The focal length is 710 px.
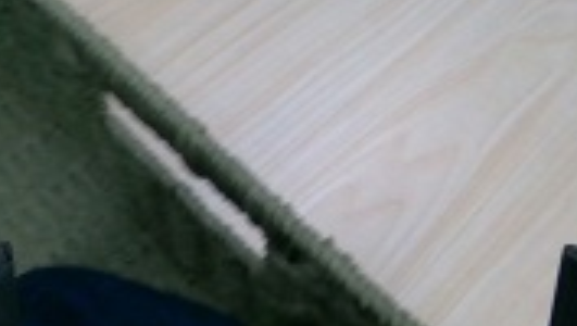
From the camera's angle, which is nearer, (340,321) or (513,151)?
(340,321)

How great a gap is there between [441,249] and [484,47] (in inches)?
4.73

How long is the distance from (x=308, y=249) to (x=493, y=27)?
0.25 m

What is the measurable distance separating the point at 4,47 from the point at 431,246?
203 mm

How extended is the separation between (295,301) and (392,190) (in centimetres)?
12.7

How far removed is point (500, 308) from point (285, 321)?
0.11 m

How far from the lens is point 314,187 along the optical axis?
12.90 inches

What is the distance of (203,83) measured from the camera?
0.36 m

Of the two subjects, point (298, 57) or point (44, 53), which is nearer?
point (44, 53)

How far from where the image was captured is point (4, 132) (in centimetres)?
32.6

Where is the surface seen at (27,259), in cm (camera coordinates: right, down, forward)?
(-11.2, 4.1, 29.3)

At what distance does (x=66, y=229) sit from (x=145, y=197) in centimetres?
5.2

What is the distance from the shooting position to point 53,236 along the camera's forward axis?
0.30m

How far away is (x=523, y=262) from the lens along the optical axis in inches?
12.45

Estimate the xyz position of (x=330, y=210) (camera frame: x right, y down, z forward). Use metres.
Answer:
(0.018, 0.022, 0.322)

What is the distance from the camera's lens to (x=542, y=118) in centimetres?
35.9

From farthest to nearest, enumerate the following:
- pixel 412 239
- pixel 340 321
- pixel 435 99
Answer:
pixel 435 99 > pixel 412 239 > pixel 340 321

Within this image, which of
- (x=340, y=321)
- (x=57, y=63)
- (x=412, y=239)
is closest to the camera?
(x=340, y=321)

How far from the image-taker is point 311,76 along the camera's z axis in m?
0.36

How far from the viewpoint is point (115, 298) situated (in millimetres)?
257

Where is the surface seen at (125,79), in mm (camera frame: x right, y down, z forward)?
(-47, -24, 204)

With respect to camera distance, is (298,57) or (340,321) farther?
(298,57)

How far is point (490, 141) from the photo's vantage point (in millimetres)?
349
